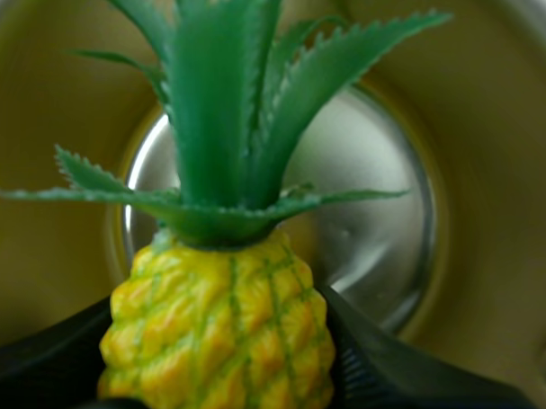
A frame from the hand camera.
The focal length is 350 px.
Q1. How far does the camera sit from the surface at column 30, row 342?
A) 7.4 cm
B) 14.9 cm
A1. A) 7.4 cm

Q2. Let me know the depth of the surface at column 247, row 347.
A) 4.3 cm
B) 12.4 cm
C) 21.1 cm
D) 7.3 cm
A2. D) 7.3 cm

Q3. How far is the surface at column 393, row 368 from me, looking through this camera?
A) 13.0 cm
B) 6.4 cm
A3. B) 6.4 cm

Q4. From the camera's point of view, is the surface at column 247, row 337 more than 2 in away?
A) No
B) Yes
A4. B) Yes

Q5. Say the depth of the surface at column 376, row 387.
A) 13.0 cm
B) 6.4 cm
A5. B) 6.4 cm

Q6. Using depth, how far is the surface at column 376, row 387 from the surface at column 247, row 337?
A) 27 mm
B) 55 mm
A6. A) 27 mm

